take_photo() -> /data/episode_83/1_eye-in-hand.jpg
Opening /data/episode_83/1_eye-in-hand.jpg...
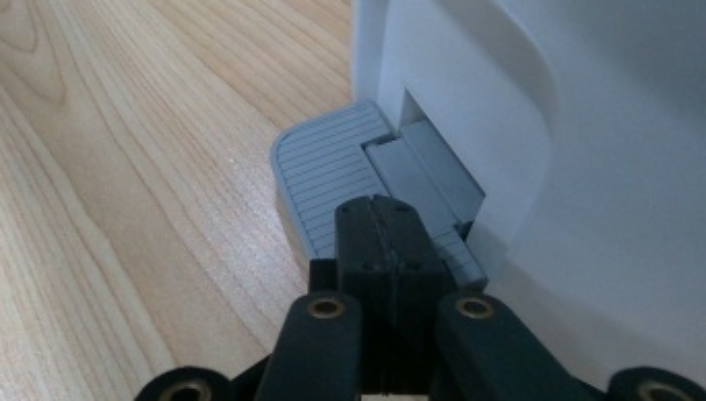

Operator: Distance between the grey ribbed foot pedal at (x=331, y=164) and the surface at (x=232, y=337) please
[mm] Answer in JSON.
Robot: {"result_mm": 51}
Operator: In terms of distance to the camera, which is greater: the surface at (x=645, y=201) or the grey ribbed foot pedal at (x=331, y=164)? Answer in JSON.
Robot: {"result": "grey ribbed foot pedal at (x=331, y=164)"}
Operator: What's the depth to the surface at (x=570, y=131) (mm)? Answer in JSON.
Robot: {"result_mm": 67}
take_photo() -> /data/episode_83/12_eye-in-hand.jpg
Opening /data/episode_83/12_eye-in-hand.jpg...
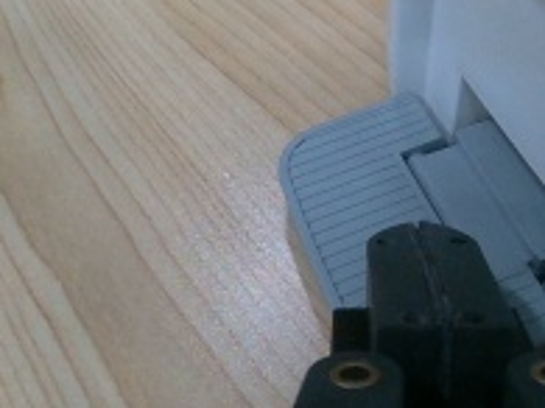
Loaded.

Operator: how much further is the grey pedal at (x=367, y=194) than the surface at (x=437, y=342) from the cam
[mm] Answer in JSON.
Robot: {"result_mm": 40}
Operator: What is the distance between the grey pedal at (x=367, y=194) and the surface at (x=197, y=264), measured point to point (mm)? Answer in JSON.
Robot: {"result_mm": 45}
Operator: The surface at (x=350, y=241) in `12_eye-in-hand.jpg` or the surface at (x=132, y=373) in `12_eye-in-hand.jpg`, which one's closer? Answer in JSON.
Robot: {"result": "surface at (x=350, y=241) in `12_eye-in-hand.jpg`"}
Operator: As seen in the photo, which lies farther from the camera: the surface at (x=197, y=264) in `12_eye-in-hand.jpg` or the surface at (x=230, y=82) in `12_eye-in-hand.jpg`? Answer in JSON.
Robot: {"result": "surface at (x=230, y=82) in `12_eye-in-hand.jpg`"}
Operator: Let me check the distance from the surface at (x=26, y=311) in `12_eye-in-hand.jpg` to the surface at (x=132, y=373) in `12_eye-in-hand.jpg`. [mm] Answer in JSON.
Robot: {"result_mm": 29}
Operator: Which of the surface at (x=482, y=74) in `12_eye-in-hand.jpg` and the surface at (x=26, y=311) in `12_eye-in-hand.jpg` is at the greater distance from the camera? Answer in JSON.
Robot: {"result": "surface at (x=26, y=311) in `12_eye-in-hand.jpg`"}
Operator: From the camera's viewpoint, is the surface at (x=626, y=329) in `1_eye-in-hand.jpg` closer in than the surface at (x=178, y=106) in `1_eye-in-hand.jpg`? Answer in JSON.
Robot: {"result": true}
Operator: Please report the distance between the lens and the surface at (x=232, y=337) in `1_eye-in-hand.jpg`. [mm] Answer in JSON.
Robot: {"result_mm": 112}
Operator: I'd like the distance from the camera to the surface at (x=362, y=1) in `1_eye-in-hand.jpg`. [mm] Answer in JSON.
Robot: {"result_mm": 121}
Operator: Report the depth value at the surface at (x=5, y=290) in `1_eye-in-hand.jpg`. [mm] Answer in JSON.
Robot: {"result_mm": 116}
